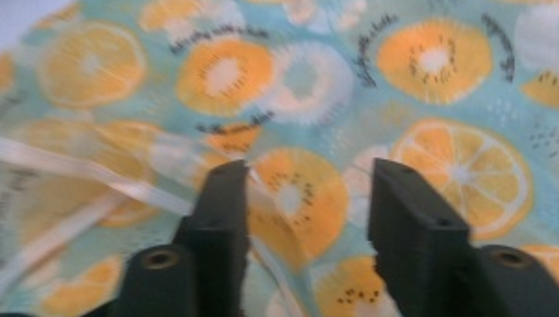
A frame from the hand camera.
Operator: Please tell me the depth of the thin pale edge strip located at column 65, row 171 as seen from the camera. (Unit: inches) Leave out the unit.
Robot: 6.7
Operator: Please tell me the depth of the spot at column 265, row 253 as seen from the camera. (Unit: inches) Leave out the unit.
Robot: 5.7
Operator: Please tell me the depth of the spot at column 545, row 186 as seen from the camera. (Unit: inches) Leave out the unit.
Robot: 5.8
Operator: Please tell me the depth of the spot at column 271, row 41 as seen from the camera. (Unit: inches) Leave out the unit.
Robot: 7.8
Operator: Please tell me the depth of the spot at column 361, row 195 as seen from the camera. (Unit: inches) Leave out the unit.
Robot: 6.0
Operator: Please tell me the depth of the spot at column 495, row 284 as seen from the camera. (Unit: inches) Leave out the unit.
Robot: 2.5
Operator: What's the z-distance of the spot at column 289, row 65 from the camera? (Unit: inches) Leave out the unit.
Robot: 7.4
